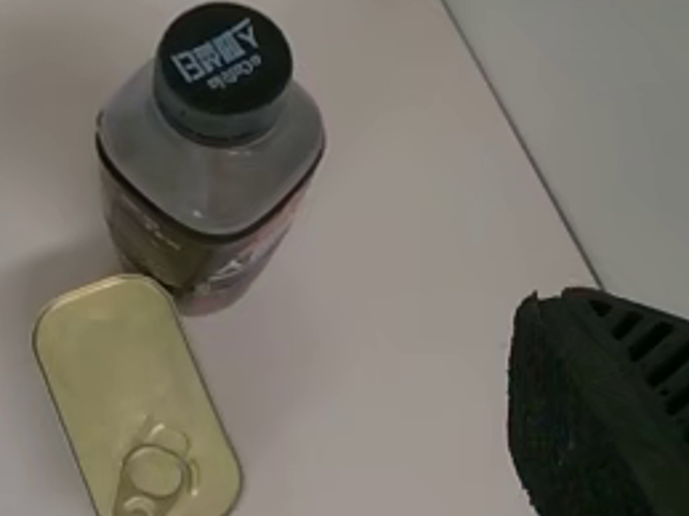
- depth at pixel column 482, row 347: 18.2 inches
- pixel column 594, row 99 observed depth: 17.3 inches
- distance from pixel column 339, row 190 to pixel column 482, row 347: 3.7 inches
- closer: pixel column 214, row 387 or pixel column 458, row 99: pixel column 214, row 387
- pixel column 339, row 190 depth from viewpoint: 18.6 inches
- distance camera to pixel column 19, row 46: 18.4 inches
